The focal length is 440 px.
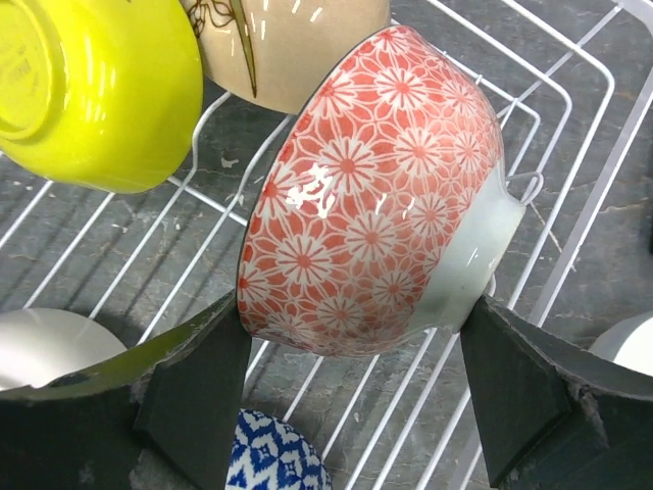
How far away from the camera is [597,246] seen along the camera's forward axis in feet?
1.018

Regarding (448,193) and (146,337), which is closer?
(448,193)

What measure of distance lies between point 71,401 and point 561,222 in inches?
12.89

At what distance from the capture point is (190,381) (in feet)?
0.308

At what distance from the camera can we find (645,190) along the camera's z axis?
0.321 metres

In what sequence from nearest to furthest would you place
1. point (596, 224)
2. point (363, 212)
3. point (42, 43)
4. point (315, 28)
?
point (363, 212) < point (42, 43) < point (315, 28) < point (596, 224)

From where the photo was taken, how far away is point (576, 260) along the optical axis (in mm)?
307

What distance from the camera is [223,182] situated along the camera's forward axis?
11.50 inches

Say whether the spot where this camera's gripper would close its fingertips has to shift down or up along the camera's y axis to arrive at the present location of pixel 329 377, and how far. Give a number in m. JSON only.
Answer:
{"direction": "down", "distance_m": 0.066}

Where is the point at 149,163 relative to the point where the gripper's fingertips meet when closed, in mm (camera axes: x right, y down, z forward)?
(-92, -55, 62)

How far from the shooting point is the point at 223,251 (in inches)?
11.23

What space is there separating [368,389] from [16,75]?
0.791ft

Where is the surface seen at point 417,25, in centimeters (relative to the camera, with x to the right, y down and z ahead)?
(6.8, -16.3, 32.2)

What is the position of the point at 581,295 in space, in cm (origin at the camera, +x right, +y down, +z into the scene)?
(18.4, 3.6, 30.3)

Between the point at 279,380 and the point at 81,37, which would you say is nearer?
the point at 81,37

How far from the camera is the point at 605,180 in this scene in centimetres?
19.4

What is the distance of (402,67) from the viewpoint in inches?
4.40

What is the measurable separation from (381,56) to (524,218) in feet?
0.777

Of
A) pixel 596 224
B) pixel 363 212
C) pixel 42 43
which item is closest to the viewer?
pixel 363 212

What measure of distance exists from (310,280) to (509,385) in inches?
2.08

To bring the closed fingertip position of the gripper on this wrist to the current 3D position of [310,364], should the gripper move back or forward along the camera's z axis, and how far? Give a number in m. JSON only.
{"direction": "forward", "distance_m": 0.131}

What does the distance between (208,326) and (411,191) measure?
5.8 centimetres

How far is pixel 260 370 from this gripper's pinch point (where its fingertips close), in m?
0.150

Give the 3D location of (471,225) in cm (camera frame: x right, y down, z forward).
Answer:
(3.8, -0.5, 11.2)

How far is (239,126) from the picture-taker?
0.979ft

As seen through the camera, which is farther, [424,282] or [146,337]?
[146,337]

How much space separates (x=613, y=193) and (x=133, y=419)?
14.06 inches
